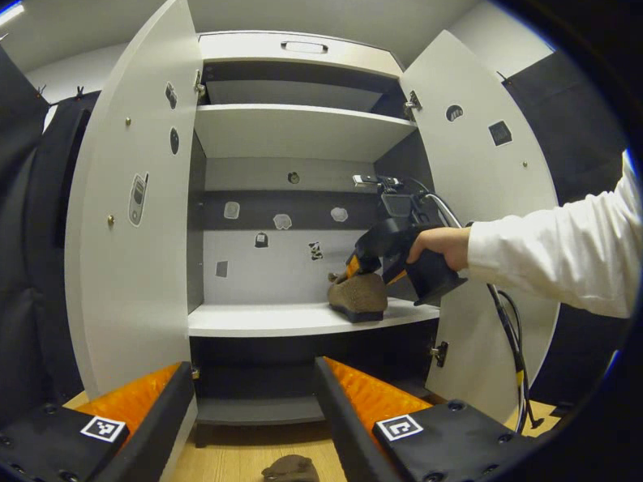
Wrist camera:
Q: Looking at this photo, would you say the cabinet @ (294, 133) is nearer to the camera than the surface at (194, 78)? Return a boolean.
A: False
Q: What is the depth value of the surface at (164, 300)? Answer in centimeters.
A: 26.4
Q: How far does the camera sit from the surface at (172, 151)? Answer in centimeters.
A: 29.8
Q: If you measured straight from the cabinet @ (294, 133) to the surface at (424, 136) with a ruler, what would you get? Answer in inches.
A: 12.1
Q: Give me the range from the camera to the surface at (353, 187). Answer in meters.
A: 0.728
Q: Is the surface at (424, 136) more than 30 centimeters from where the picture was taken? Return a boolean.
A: True
